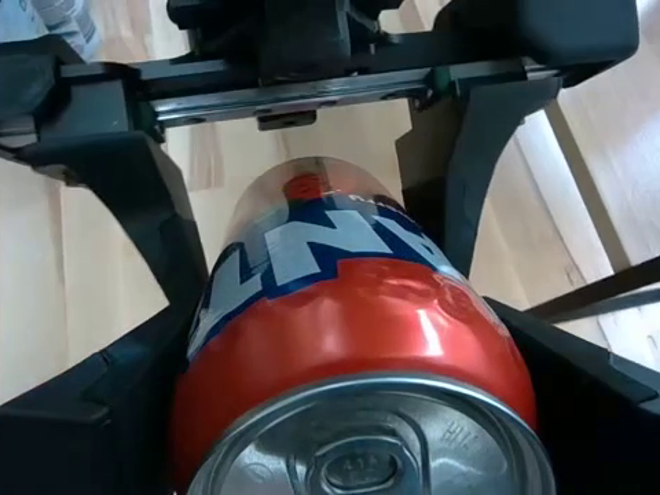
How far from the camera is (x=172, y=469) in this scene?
66mm

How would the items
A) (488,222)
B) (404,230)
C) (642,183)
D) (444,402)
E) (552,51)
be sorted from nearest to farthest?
1. (444,402)
2. (404,230)
3. (552,51)
4. (642,183)
5. (488,222)

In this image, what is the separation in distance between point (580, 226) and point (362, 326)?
40.6 centimetres

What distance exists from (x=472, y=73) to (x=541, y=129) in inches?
13.71

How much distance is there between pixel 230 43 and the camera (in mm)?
114

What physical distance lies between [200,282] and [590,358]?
9.1 centimetres

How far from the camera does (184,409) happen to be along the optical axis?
65 mm

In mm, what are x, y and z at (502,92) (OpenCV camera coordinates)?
(44, -40, 116)

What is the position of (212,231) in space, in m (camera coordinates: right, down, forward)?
(-0.093, -0.013, 0.350)

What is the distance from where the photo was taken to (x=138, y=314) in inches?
12.65

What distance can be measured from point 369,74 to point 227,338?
9.3 cm

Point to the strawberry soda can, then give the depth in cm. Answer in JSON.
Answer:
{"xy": [344, 359], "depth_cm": 5.5}

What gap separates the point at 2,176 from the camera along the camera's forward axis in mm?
340

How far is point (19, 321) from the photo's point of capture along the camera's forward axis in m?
0.307

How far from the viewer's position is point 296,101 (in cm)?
12.7

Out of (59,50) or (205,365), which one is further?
(59,50)

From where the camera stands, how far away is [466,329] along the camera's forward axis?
62mm

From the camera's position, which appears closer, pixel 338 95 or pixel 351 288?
pixel 351 288
